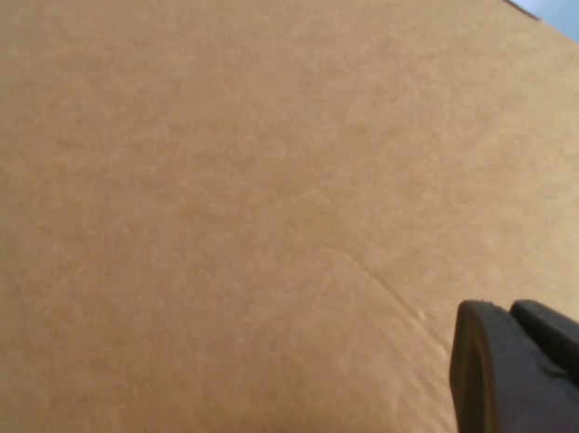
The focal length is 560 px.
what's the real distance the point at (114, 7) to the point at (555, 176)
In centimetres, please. Around 17.7 centimetres
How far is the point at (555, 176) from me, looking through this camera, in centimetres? Around 20.0 centimetres
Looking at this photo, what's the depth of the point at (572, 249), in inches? Around 7.1 inches
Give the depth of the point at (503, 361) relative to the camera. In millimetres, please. Around 88 millimetres
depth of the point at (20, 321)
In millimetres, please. Around 142 millimetres
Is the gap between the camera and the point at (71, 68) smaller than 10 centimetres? No
